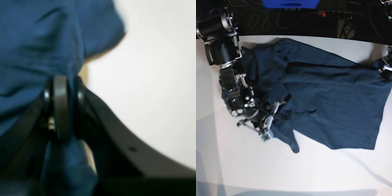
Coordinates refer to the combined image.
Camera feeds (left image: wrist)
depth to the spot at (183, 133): 17.1 cm
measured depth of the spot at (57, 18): 12.5 cm
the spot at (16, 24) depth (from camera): 12.3 cm
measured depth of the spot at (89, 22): 13.5 cm
